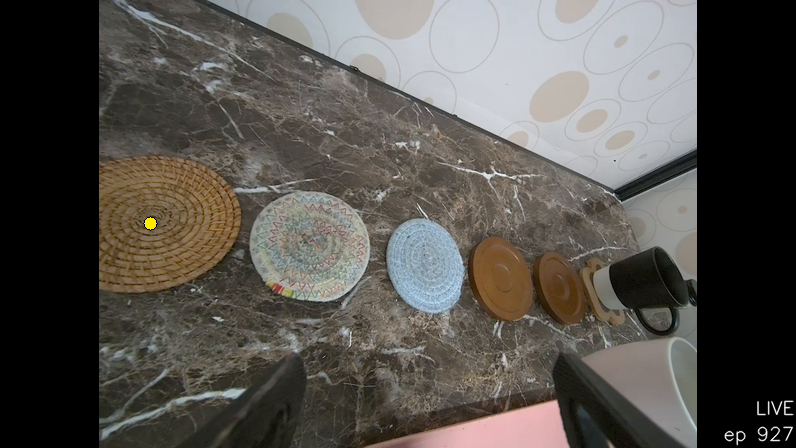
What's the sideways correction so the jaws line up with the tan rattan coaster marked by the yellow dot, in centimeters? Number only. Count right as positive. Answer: -21.1
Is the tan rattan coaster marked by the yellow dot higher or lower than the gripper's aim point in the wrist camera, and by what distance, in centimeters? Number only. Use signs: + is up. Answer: 0.3
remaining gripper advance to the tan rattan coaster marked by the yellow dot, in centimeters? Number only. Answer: 11.5
